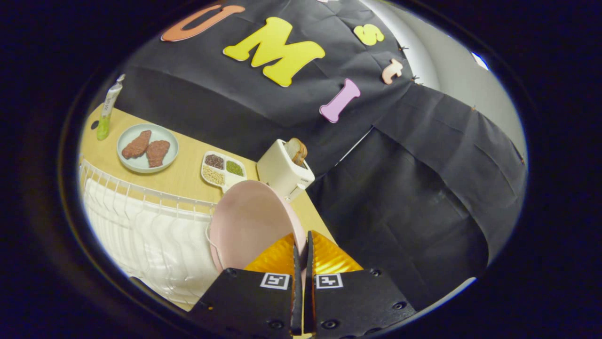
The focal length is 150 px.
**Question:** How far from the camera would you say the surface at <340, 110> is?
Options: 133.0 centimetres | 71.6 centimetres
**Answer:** 71.6 centimetres

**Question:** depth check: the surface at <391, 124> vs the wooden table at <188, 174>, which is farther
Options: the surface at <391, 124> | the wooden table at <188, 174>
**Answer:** the surface at <391, 124>

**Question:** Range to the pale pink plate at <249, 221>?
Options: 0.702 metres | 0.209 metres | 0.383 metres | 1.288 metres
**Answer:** 0.209 metres

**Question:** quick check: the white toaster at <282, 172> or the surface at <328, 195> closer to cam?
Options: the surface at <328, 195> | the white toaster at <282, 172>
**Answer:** the white toaster at <282, 172>

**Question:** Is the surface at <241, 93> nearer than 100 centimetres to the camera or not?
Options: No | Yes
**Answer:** Yes

